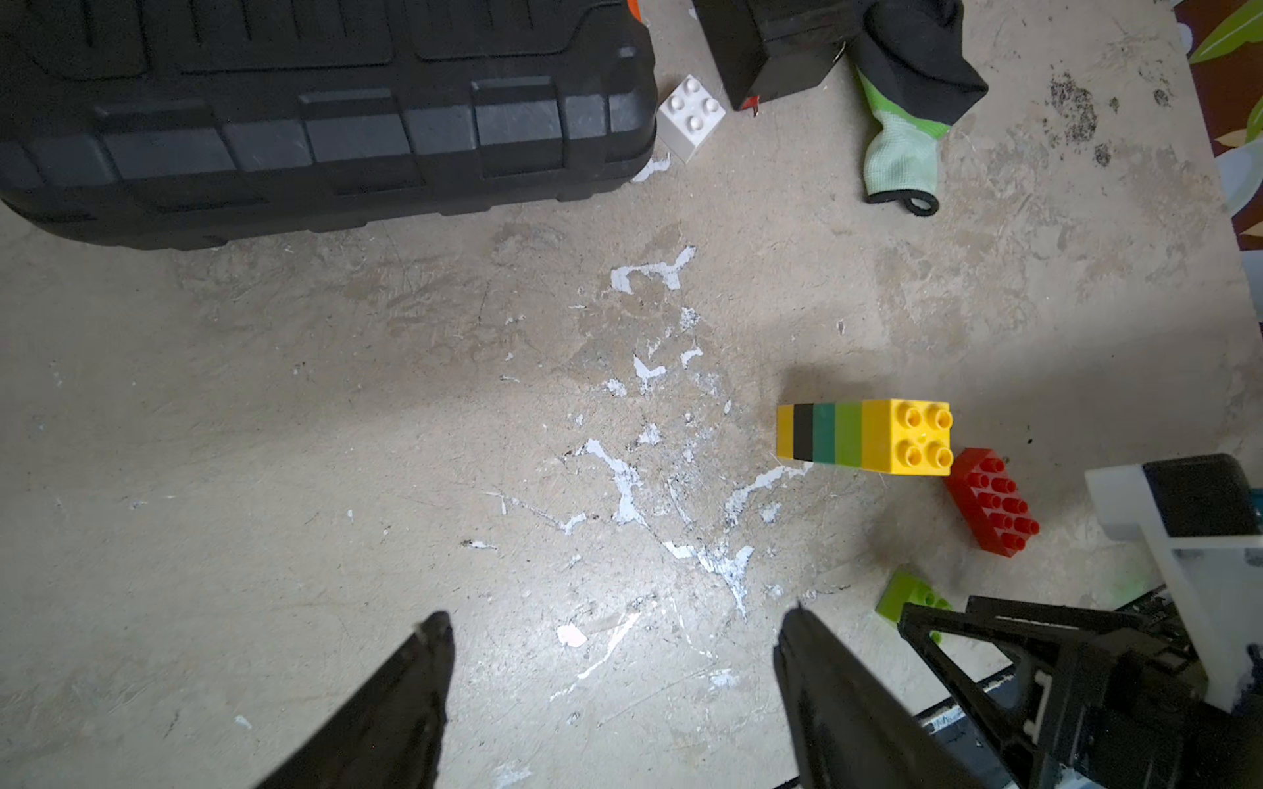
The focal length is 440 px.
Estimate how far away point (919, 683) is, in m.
0.30
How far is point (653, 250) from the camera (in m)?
0.28
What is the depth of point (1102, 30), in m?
0.39
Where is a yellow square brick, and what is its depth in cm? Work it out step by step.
Position in the image: (905, 429)
Edge pixels: (906, 475), (907, 401)
Span in the image = sqrt((907 - 906)^2 + (475 - 401)^2) = 74 px
Actual span: about 3.1 cm
Distance = focal length * actual span / span in the image = 440 * 3.1 / 74 = 18.4 cm
